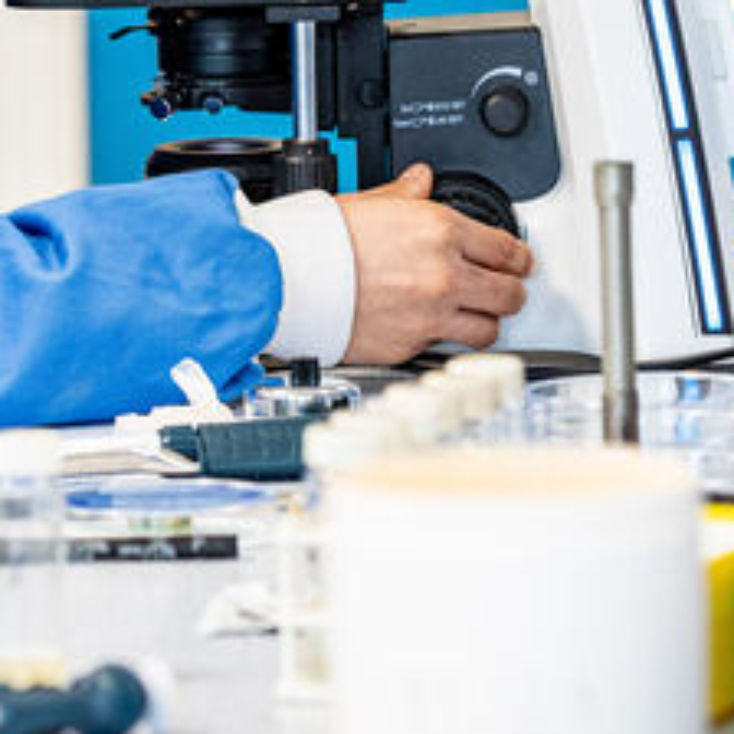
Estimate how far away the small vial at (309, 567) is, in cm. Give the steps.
Edge pixels: (351, 407), (283, 700)
Physical size ≈ 9.4 cm
Apparent size = √((351 - 283)² + (700 - 407)²) = 301 px
Focal length ≈ 5890 px
Depth = focal length × physical size / apparent size = 5890 × 9.4 / 301 = 183.9 cm
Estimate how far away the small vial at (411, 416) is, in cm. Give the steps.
Edge pixels: (386, 435), (446, 395)
Physical size ≈ 2.2 cm
Apparent size = √((446 - 386)² + (435 - 395)²) = 72 px
Depth = focal length × physical size / apparent size = 5890 × 2.2 / 72 = 180.0 cm
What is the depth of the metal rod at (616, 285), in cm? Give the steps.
Edge pixels: (613, 160), (620, 446)
Physical size ≈ 9.3 cm
Apparent size = √((620 - 613)² + (446 - 160)²) = 286 px
Depth = focal length × physical size / apparent size = 5890 × 9.3 / 286 = 191.5 cm
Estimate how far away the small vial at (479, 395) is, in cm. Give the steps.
Edge pixels: (474, 353), (474, 435)
Physical size ≈ 2.6 cm
Apparent size = 435 - 353 = 82 px
Depth = focal length × physical size / apparent size = 5890 × 2.6 / 82 = 186.8 cm
